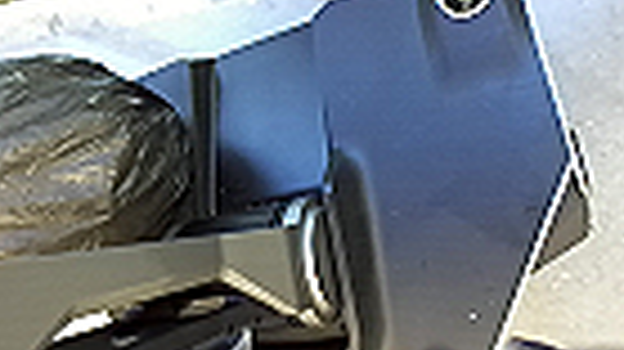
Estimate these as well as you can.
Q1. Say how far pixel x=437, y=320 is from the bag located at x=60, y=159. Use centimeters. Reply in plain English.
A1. Between pixel x=437, y=320 and the bag located at x=60, y=159, the distance is 37.3 cm.

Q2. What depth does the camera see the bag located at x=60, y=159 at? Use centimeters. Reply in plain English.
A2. Looking through the camera, the bag located at x=60, y=159 is about 36.3 cm away.

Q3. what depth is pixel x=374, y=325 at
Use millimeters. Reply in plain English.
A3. The camera is separated from pixel x=374, y=325 by 400 mm.

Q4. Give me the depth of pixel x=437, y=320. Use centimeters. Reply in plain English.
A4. Measured from the camera, pixel x=437, y=320 is 38.5 cm away.

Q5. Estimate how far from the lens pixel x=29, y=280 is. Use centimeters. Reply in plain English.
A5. From where the picture was taken, pixel x=29, y=280 is about 19.0 cm away.

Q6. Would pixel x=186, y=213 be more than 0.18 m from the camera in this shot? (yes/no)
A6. Yes.

